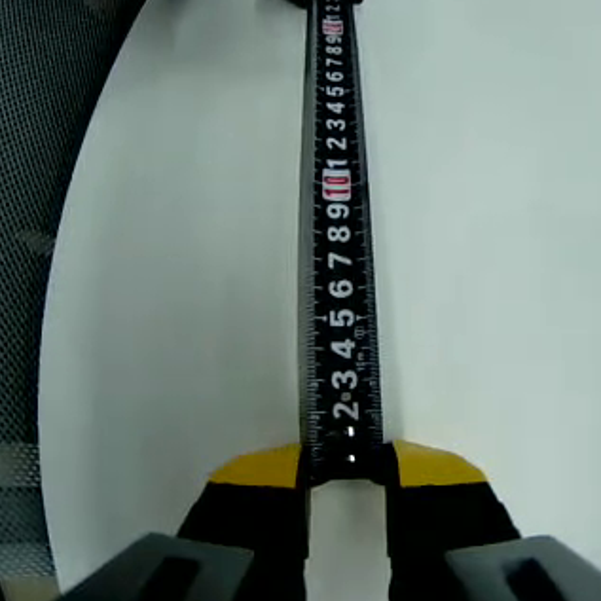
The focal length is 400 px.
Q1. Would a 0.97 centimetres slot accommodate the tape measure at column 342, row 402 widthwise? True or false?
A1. false

